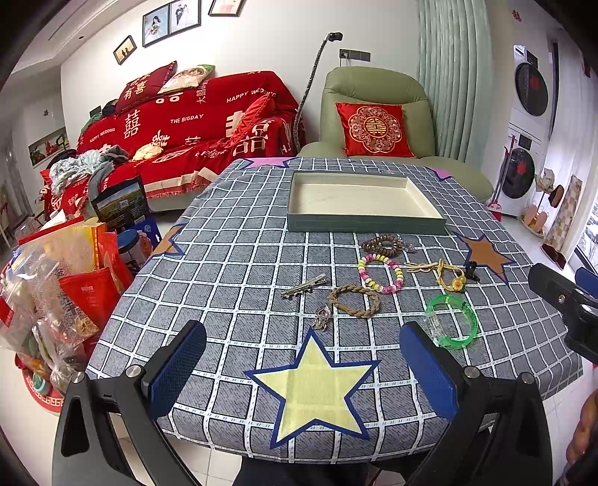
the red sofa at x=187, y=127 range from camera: 145.2 cm
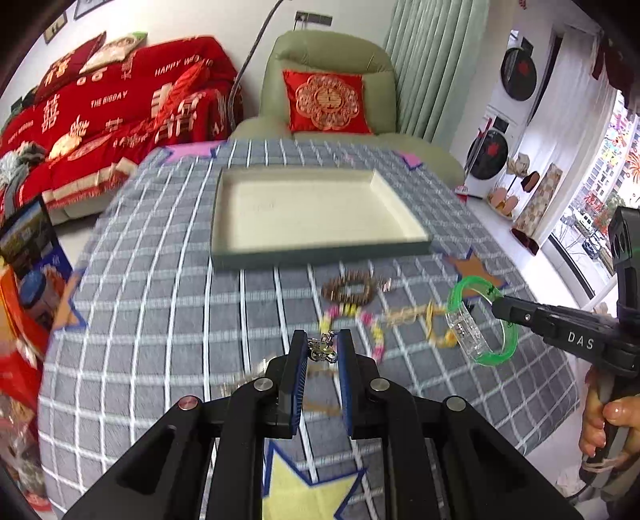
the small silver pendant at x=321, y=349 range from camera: 12.7 cm
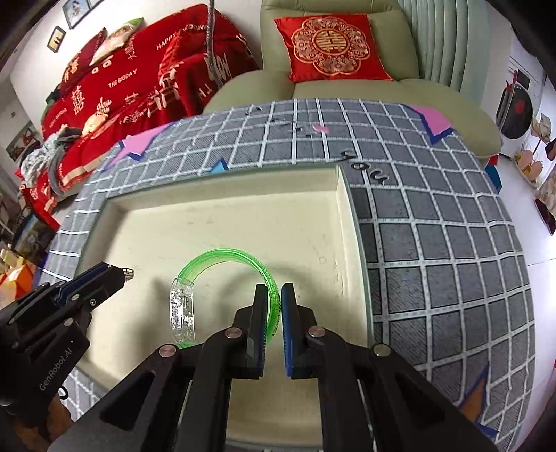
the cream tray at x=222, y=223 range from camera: 20.0 cm
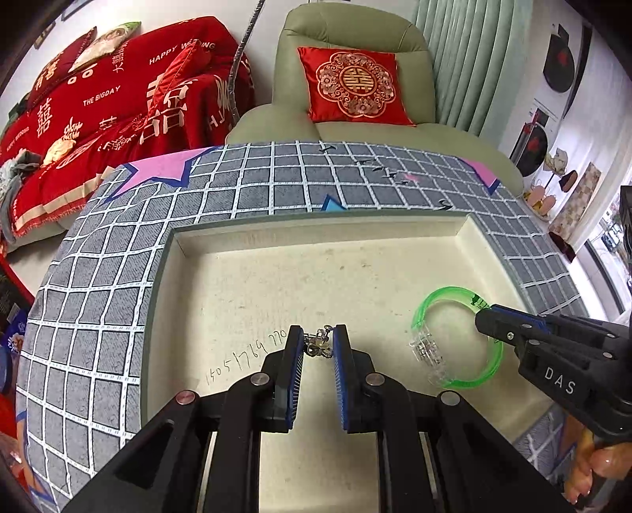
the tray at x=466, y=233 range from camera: 22.6 cm
